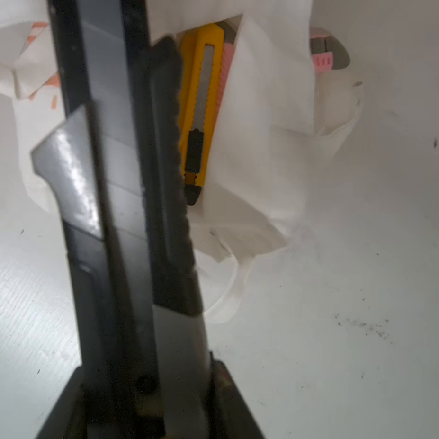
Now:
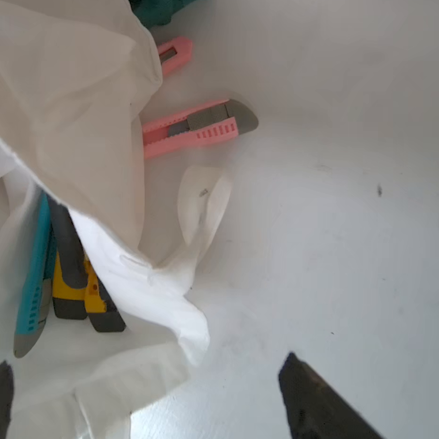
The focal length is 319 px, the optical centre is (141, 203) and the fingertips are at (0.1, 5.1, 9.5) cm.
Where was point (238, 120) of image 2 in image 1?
[334, 56]
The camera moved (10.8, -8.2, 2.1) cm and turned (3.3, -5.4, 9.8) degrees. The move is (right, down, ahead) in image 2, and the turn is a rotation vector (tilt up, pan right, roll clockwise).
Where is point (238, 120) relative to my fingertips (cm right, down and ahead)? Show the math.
In image 1: (334, 56)
Lens distortion: small
With the camera's turn undone = (334, 56) rotated by (-3.3, 5.4, -9.8) degrees = (343, 36)
Disparity in x = 343 - 238 = 105 px
Pixels from centre = 343 - 141 = 202 px
Depth = (focal length · move right - pixels from centre · move ahead) / disparity = (319 · 10.8 - 202 · 2.1) / 105 = (3445.2 - 424.2) / 105 = 3021 / 105 = 28.8 cm
Right of the camera ≈ 8.8 cm
Down from the camera ≈ -7.1 cm
From the fingertips = (right, down, depth) - fingertips = (8.8, -7.1, 28.8) - (0.1, 5.1, 9.5) = (8.7, -12.2, 19.3) cm
Is that point where the fingertips would close? no
